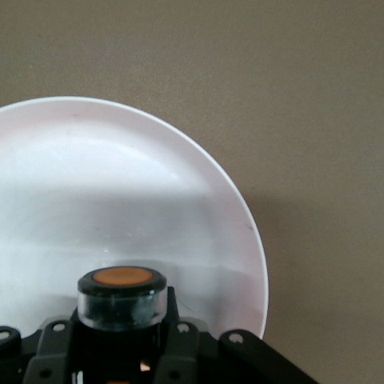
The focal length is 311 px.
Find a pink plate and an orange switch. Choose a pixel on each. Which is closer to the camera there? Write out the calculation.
Pink plate: pixel (54, 200), depth ≈ 15.7 cm
Orange switch: pixel (122, 295), depth ≈ 10.9 cm
Depths: 10.9 < 15.7
Closer: orange switch
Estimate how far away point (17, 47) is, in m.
0.156
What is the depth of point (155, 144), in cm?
14.6
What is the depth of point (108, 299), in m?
0.109
